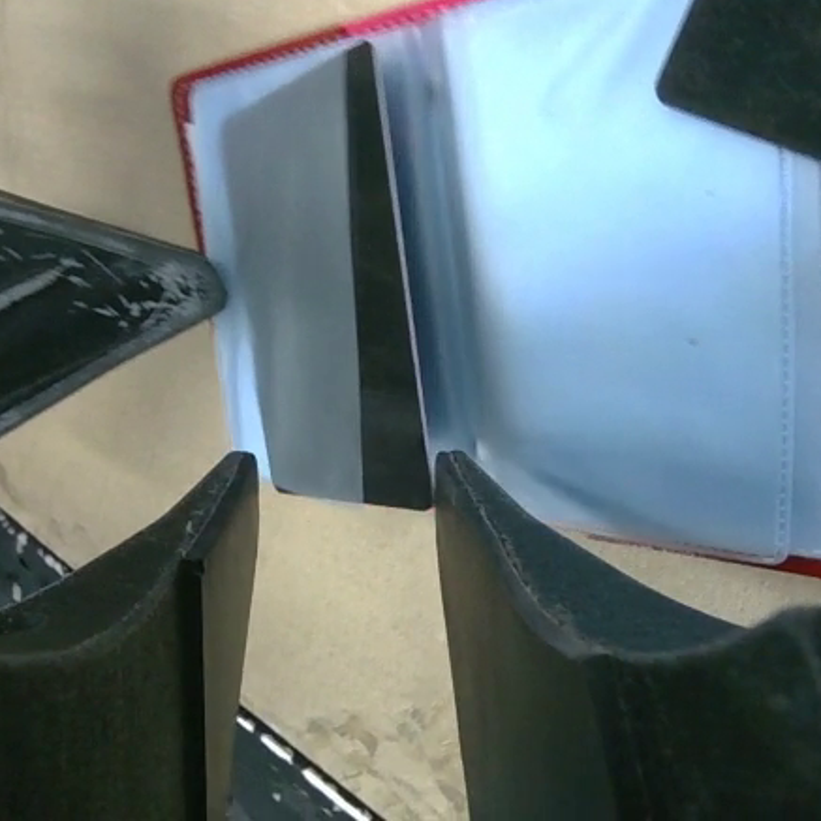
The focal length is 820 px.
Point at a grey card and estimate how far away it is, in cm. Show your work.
Position in the image: (320, 277)
Endpoints: (288, 84), (346, 501)
Apparent size = √((346 − 288)² + (501 − 84)²) = 421 px
Actual size ≈ 8.8 cm
Distance from the camera = focal length × actual size / apparent size = 820 × 8.8 / 421 = 17.1 cm
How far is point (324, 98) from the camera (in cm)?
15.7
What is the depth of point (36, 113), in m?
0.243
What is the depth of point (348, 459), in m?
0.176
